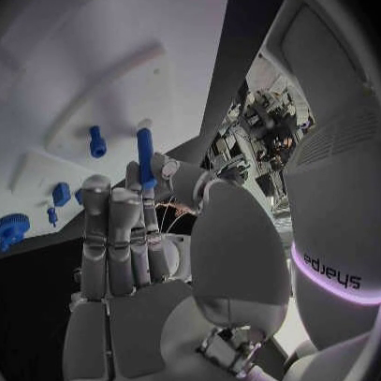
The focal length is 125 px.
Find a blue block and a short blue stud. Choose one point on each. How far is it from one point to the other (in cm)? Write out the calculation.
Blue block: pixel (61, 194), depth: about 11.0 cm
Short blue stud: pixel (97, 139), depth: about 8.3 cm
Gap across the image: about 7.6 cm
Depth gap = 11.0 - 8.3 = 2.7 cm
Distance = sqrt(gap across the image^2 + depth gap^2) = sqrt(7.6^2 + 2.7^2) = 8.1 cm
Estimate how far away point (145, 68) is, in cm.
6.6
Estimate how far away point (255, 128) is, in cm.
172.9
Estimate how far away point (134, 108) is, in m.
0.093
